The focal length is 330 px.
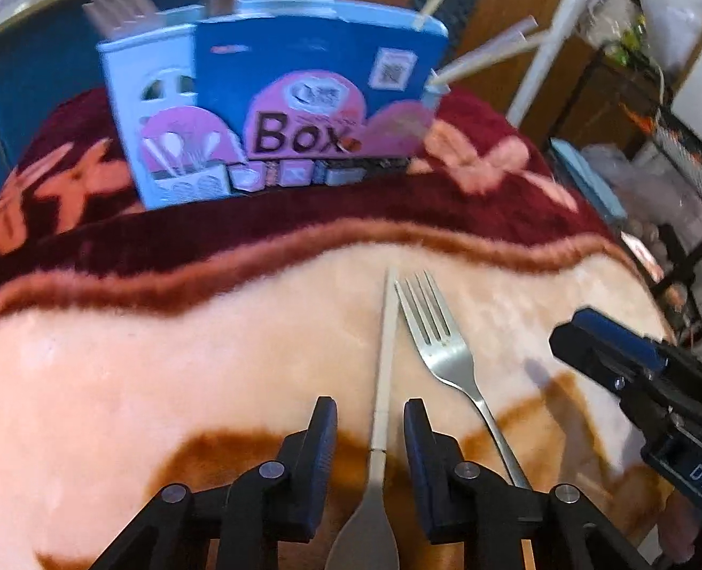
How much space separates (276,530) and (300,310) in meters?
0.10

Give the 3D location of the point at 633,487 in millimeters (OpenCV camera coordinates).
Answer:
(162, 111, 108)

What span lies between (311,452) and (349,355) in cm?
5.7

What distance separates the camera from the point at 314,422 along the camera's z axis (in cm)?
9.9

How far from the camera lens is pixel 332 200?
7.52 inches

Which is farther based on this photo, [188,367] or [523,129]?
[523,129]

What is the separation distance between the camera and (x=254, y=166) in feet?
0.56

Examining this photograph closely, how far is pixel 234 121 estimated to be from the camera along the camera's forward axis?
0.14m

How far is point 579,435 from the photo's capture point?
12.6 centimetres

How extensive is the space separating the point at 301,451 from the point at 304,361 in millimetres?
50

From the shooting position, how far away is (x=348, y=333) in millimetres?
143

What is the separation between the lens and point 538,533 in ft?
0.18

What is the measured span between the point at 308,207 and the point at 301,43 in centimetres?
9.3

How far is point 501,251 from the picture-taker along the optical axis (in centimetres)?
19.0

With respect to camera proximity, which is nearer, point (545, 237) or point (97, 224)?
point (97, 224)

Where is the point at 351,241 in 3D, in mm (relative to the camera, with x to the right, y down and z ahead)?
(0, -23, 173)

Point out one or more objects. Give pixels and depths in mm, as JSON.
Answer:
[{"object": "spoon", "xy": [375, 501], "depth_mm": 98}, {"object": "box", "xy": [274, 101], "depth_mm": 140}, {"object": "blanket", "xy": [114, 384], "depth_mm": 111}, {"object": "fork", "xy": [447, 352], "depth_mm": 142}]

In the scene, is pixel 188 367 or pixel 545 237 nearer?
pixel 188 367
